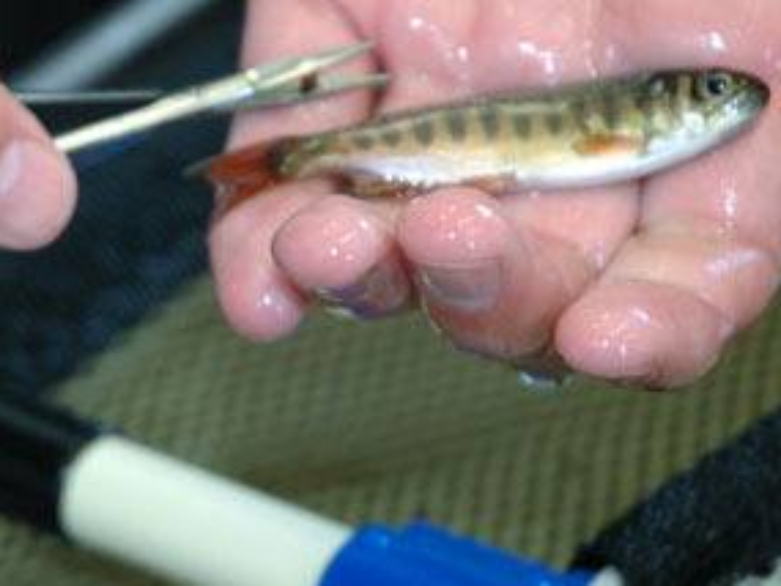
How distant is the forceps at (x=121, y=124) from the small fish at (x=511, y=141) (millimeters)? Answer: about 54mm
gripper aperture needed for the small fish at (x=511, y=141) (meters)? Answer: about 0.013m
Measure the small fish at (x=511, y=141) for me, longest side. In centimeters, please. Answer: about 7.9cm
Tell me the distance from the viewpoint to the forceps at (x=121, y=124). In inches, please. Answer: about 21.4in
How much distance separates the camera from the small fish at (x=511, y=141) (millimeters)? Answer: about 546mm
